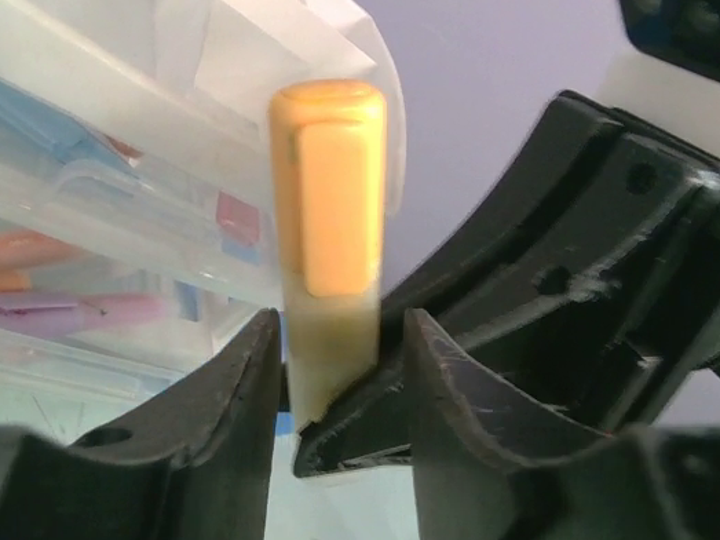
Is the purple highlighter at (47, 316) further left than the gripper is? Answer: yes
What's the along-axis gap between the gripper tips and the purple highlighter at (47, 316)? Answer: 7.2 centimeters
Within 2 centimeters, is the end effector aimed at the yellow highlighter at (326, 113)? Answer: no
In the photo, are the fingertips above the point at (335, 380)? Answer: yes
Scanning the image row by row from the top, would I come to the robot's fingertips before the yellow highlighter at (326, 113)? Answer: no
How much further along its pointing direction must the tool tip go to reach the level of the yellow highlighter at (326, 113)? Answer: 1.1 centimeters
